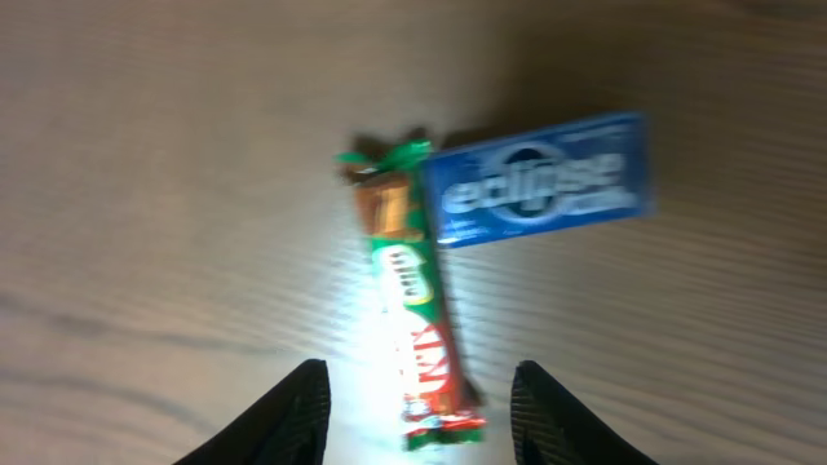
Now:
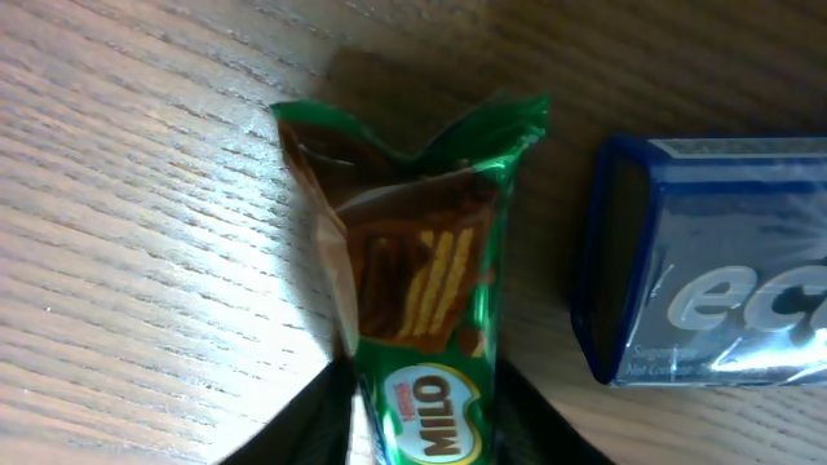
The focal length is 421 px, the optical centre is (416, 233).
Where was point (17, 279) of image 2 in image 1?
[224, 258]
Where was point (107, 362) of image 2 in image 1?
[256, 297]
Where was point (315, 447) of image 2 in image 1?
on the gripper
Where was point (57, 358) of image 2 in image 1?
[236, 298]
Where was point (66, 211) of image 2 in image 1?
[243, 223]
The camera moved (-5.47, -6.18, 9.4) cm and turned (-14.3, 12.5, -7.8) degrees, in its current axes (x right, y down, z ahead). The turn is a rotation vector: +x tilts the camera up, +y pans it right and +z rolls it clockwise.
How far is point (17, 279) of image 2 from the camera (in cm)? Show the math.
In image 1: (224, 258)
Lens distortion: small
Without the rotation = (224, 258) rotated by (14.3, -12.5, 7.8) degrees = (97, 110)
Disparity in y = 110 - 279 = -169 px
Pixels from centre = 110 - 233 = -123 px
Depth = (focal length * move down - pixels from centre * move ahead) / disparity = (421 * (-6.18) - (-123) * 9.4) / (-169) = (-2601.78 - (-1156.2)) / (-169) = -1445.58 / (-169) = 8.6 cm
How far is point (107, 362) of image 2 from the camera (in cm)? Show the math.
In image 1: (256, 297)
Lens distortion: small
Without the rotation = (256, 297) rotated by (14.3, -12.5, 7.8) degrees = (138, 161)
Disparity in y = 161 - 362 = -201 px
Pixels from centre = 161 - 233 = -72 px
Depth = (focal length * move down - pixels from centre * move ahead) / disparity = (421 * (-6.18) - (-72) * 9.4) / (-201) = (-2601.78 - (-676.8)) / (-201) = -1924.98 / (-201) = 9.6 cm
